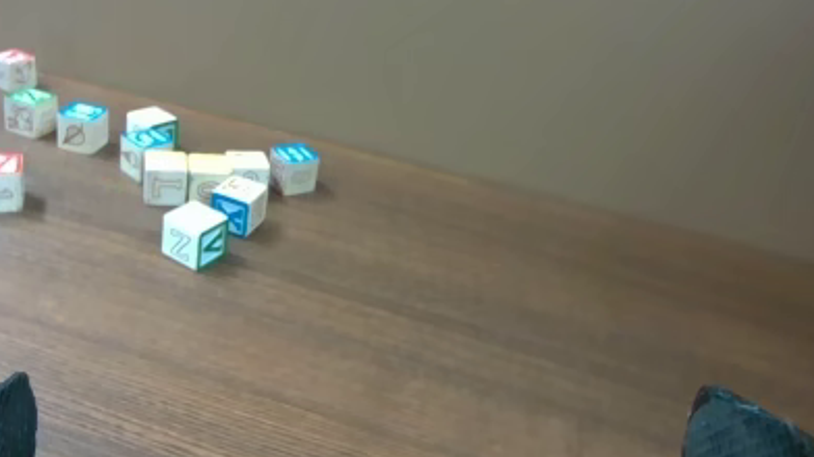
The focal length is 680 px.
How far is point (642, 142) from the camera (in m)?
0.598
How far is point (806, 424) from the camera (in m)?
0.403
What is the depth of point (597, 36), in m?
0.570
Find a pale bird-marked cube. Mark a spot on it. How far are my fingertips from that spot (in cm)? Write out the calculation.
Where the fingertips would meet: at (359, 417), depth ~ 9.5 cm
Pale bird-marked cube: at (194, 231), depth ~ 42.1 cm
Ahead = object depth - fingertip depth = 42.1 - 9.5 = 32.6 cm
Right of the fingertips ~ -10.4 cm
Down from the fingertips ~ 0.3 cm
Straight-line distance = sqrt(ahead**2 + right**2 + down**2) = sqrt(32.6**2 + (-10.4)**2 + 0.3**2) = 34.2 cm
